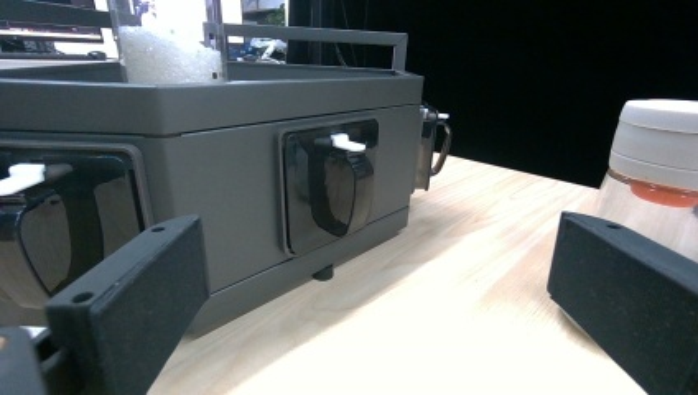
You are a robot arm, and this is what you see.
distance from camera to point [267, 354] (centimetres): 19.4
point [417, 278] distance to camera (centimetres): 27.1
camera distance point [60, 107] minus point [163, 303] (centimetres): 7.8
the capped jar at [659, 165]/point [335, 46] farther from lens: point [335, 46]
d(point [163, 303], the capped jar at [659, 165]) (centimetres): 21.4
